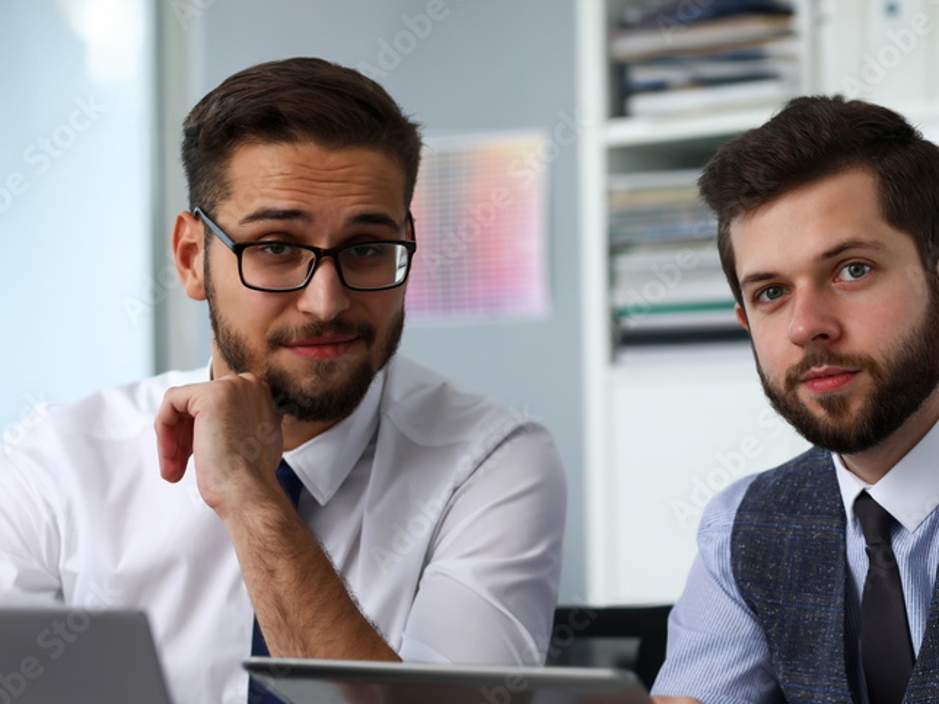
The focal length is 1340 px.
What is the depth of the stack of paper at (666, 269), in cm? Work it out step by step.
Edge pixels: (674, 171), (674, 342)
Physical size ~ 33.1 cm
Apparent size = 342 - 171 = 171 px
Distance = focal length * physical size / apparent size = 1340 * 33.1 / 171 = 259.4 cm
